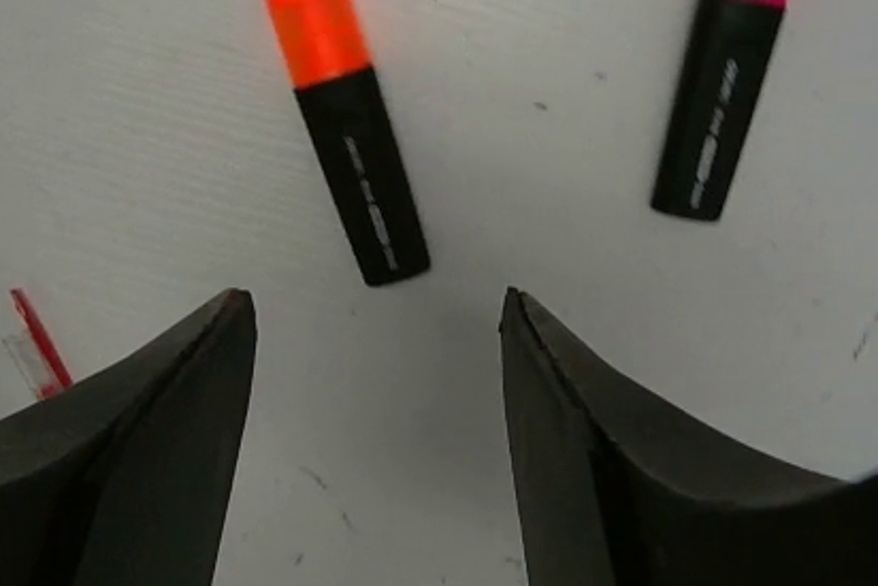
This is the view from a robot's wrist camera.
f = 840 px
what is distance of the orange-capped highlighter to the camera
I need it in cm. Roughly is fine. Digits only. 27
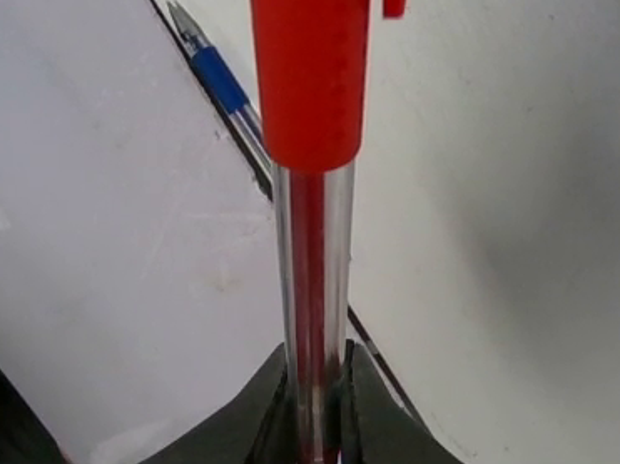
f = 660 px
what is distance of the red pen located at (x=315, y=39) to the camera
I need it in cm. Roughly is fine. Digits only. 6
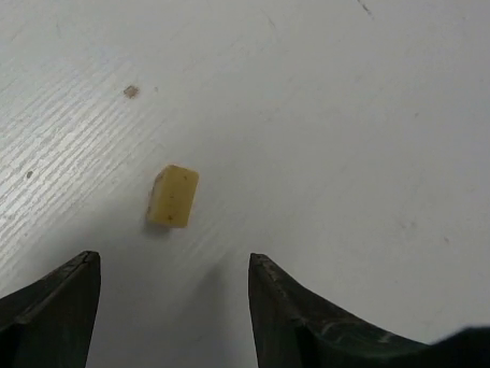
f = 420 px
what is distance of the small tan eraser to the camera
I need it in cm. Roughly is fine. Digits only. 17
